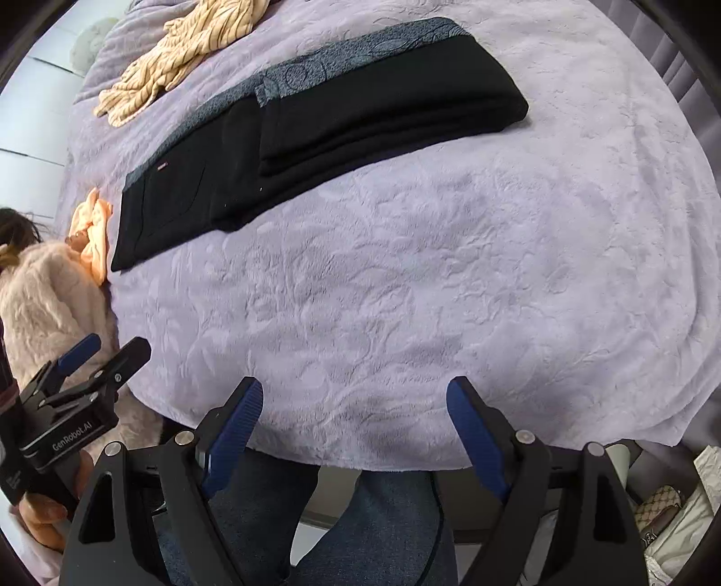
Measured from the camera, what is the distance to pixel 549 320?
0.548 feet

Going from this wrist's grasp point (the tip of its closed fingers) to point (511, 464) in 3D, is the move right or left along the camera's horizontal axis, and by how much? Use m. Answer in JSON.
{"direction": "right", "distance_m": 0.044}

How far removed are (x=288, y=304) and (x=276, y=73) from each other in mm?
276

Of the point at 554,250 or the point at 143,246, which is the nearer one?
the point at 554,250

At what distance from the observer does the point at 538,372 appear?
6.60 inches

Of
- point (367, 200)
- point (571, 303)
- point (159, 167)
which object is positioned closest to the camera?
point (571, 303)

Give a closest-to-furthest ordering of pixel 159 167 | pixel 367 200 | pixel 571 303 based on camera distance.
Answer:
pixel 571 303, pixel 367 200, pixel 159 167

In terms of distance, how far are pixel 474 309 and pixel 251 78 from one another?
14.98 inches

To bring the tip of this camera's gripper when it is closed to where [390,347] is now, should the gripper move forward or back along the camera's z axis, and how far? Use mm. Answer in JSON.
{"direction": "forward", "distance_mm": 76}

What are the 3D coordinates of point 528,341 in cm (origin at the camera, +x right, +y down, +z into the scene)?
(12.5, 2.6, 17.2)

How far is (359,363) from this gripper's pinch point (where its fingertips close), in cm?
8.4

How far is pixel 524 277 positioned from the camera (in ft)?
0.57

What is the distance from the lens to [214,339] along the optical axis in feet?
0.88

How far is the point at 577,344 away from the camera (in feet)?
0.52

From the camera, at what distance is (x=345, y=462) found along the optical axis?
23.1 centimetres

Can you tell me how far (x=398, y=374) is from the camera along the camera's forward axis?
204mm

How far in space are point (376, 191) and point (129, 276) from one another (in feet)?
1.37

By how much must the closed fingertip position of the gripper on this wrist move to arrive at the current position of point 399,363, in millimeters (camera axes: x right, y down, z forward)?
(32, 7, 74)

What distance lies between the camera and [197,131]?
29.8 centimetres

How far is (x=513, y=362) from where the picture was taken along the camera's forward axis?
17.5 cm

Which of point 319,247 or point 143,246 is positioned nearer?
point 319,247

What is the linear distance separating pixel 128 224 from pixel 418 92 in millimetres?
477

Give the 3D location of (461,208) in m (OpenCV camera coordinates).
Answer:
(0.080, -0.073, 0.192)

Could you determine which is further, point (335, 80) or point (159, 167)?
point (159, 167)

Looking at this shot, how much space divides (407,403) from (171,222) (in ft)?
1.17

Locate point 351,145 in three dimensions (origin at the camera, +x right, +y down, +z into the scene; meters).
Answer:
(-0.004, -0.141, 0.217)

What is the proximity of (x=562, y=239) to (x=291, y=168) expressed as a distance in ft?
0.79
